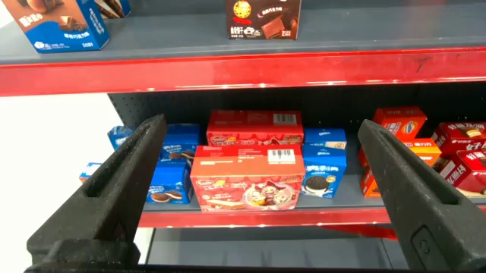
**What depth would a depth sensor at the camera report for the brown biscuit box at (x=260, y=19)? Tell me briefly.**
The range from the camera to the brown biscuit box at (x=260, y=19) is 301 millimeters.

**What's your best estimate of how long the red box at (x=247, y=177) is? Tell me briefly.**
Measured along its longest side, the red box at (x=247, y=177) is about 219 millimeters.

